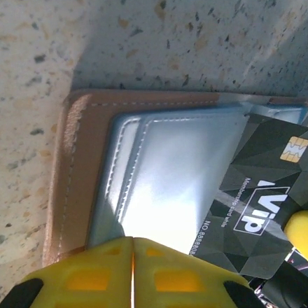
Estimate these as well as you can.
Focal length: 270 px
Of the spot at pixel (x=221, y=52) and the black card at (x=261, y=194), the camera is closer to the spot at pixel (x=221, y=52).
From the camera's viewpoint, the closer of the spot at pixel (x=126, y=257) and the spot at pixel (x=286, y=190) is the spot at pixel (x=126, y=257).
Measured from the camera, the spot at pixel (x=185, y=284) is 7.1cm away.
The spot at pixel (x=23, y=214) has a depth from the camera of 6.6cm.
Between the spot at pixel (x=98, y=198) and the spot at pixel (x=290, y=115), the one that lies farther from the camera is the spot at pixel (x=290, y=115).
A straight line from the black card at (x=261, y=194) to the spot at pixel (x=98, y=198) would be 8.7cm long.
